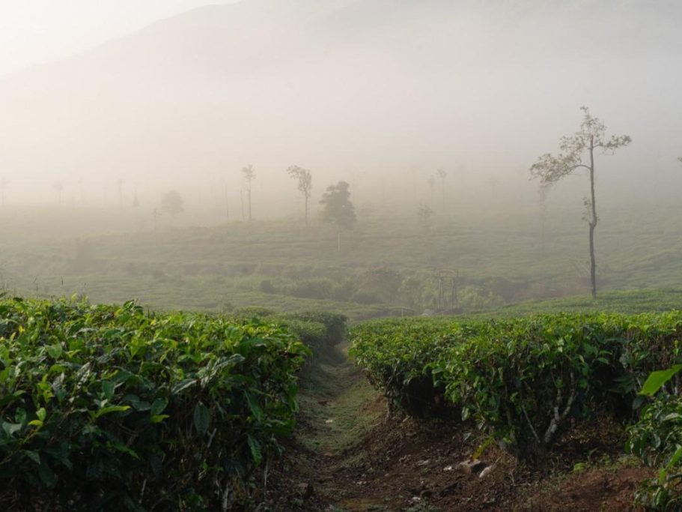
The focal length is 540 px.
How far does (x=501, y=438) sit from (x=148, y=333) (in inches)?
145

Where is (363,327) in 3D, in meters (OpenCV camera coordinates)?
(0.72, 2.29, 17.38)

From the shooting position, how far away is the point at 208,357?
2708 millimetres

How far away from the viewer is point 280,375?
3155 millimetres

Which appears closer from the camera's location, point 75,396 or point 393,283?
point 75,396

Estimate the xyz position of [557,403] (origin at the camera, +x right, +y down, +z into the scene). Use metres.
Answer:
(2.04, 1.39, 5.12)

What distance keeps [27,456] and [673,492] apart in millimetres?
3642

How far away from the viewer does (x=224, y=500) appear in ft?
9.57

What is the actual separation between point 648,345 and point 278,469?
4347 mm

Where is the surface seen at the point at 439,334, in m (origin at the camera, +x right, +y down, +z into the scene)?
(1.50, 1.20, 8.27)

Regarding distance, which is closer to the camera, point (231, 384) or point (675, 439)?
point (231, 384)

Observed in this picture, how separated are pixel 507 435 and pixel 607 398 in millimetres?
1107

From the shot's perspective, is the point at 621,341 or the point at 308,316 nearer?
the point at 621,341

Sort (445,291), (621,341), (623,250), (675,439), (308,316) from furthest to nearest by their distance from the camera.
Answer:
(623,250)
(445,291)
(308,316)
(621,341)
(675,439)

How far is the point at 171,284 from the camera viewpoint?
56690 mm

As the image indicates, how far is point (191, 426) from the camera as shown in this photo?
2573mm

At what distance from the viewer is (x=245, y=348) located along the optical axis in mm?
2823

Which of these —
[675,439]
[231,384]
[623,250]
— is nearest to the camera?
[231,384]

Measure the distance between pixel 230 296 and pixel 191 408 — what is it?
50165mm

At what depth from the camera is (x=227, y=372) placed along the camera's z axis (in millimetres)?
2541

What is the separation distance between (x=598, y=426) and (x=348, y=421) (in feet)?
19.9

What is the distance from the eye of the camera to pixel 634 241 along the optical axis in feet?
245

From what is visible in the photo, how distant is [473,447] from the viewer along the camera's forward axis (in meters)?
6.58
